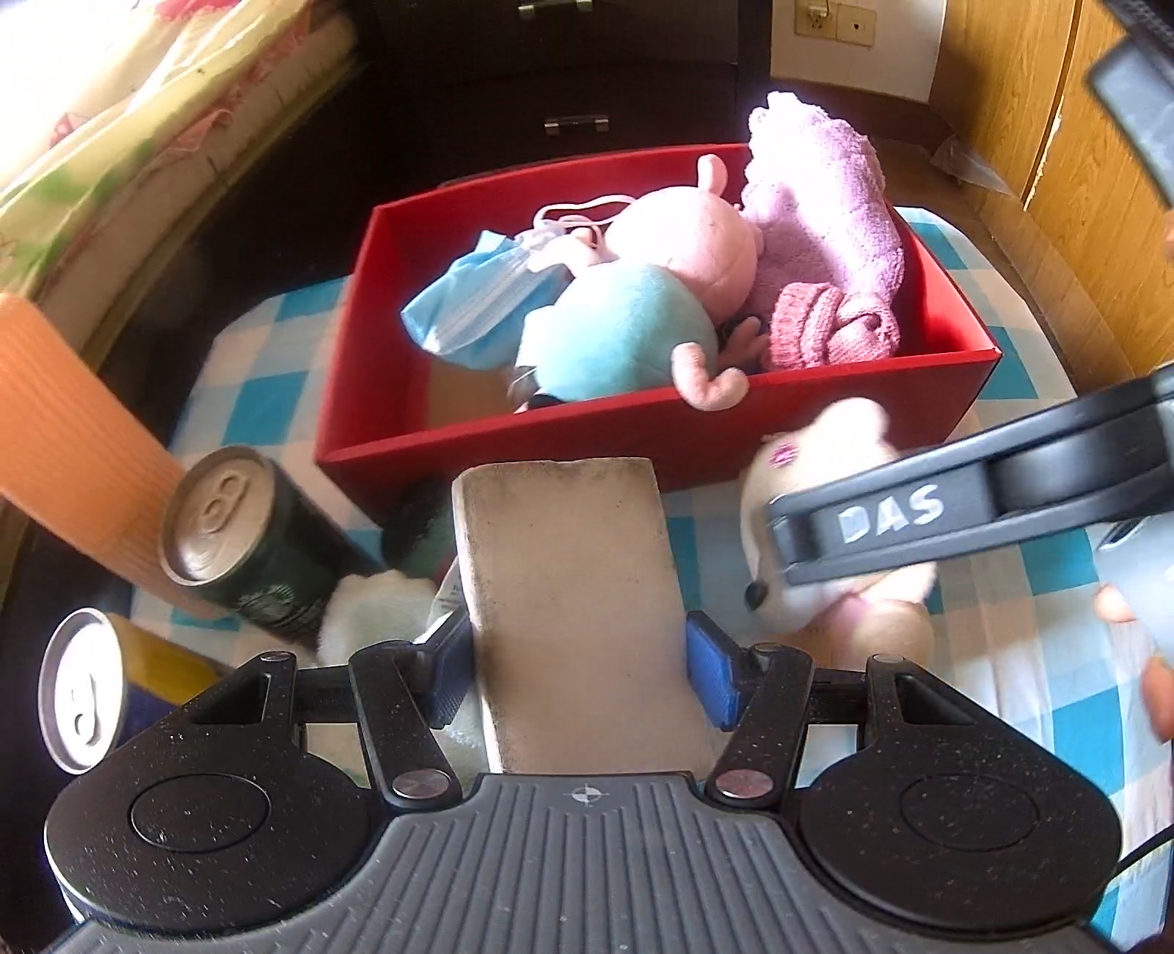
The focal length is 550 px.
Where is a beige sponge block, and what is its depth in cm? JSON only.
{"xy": [573, 602], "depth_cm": 13.0}
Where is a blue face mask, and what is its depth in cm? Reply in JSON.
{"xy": [470, 301], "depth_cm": 22.2}
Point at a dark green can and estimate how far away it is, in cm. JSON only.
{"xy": [243, 544], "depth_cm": 14.3}
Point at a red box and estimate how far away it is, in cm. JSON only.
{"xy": [367, 412], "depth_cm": 22.1}
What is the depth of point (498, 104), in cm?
59.9
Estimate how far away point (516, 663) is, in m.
0.122
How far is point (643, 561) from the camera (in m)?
0.138
